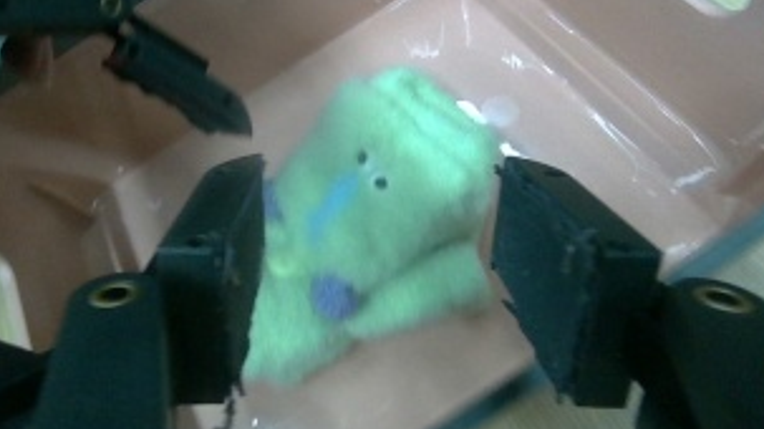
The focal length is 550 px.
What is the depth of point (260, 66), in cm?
26.9
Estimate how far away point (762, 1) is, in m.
0.158
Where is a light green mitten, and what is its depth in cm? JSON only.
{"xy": [376, 195], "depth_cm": 18.2}
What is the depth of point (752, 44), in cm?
16.9
